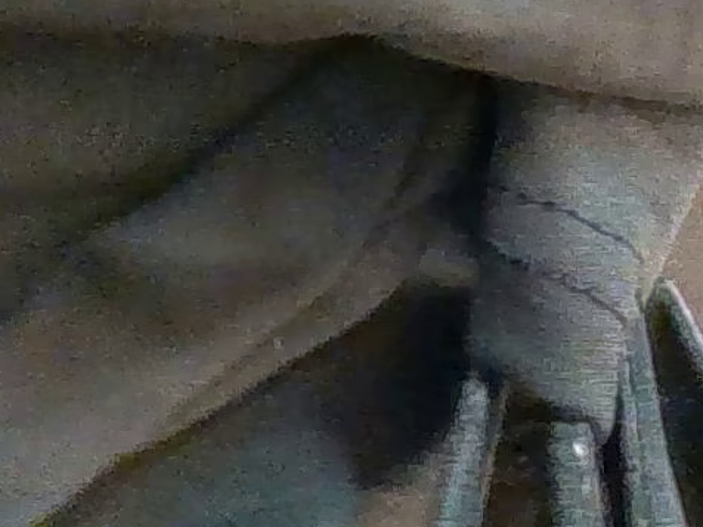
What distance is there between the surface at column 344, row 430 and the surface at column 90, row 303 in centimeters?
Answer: 3.7 centimetres
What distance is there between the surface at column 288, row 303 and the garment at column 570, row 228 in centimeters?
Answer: 3.5 centimetres
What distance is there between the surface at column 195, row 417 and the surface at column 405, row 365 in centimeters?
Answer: 2.9 centimetres
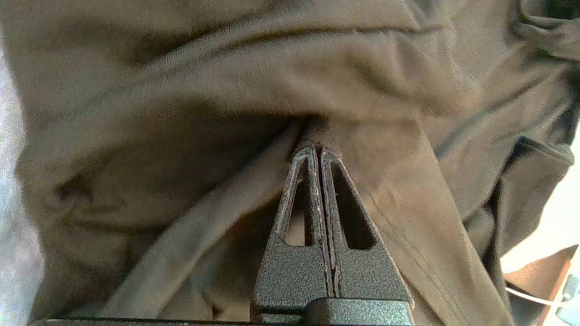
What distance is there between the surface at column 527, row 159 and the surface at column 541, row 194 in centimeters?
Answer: 4.1 centimetres
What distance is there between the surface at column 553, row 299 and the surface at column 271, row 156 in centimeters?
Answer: 121.1 centimetres
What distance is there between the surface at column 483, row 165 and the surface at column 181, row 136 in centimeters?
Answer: 25.7 centimetres
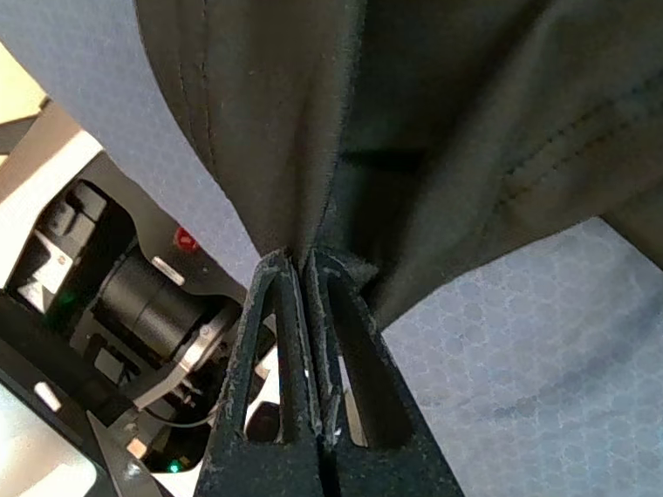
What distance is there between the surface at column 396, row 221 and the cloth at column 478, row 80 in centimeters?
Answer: 4.0 centimetres
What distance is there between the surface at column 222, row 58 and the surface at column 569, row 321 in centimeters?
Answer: 13.0 centimetres
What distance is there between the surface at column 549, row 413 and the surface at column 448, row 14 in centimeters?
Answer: 13.2 centimetres
